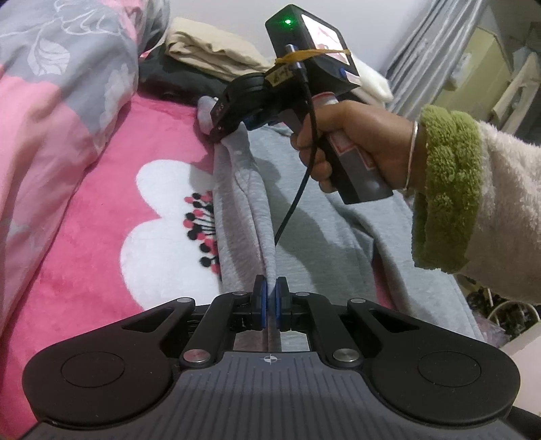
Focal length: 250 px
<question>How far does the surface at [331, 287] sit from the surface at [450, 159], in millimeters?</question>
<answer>My estimate is 165 mm.</answer>
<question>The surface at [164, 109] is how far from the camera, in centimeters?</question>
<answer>I'd estimate 34.2 cm.</answer>
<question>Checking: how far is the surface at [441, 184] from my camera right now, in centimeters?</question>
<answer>Maybe 14.7 cm.</answer>
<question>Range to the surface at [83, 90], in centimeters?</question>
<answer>Maybe 15.5 cm.</answer>
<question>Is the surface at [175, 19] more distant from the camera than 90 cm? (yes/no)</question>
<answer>No</answer>
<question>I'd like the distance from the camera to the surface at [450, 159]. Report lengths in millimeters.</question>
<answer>I'd say 139 mm.</answer>
